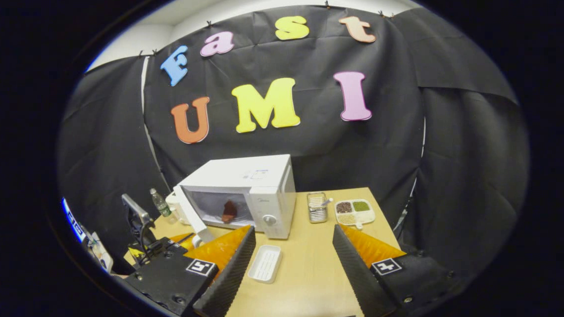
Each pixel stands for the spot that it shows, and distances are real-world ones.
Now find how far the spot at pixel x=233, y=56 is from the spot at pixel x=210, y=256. The Euclidean distance from the spot at pixel x=210, y=256 to the spot at pixel x=233, y=56 measures 105.3 cm.
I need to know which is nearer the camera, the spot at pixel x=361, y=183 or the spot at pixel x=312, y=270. Of the spot at pixel x=361, y=183 and the spot at pixel x=312, y=270, nearest the camera position is the spot at pixel x=312, y=270.
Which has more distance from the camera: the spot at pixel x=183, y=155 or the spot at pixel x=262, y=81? Given the spot at pixel x=262, y=81 and the spot at pixel x=183, y=155, the farther one from the lens is the spot at pixel x=183, y=155.
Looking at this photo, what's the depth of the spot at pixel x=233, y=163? From the lens, the spot at pixel x=233, y=163 is about 71.7 cm away.
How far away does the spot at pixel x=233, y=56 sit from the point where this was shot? The camera sees the spot at pixel x=233, y=56 at a depth of 73.9 cm.
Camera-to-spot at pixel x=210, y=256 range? From the lens, the spot at pixel x=210, y=256 is about 8.1 cm away.
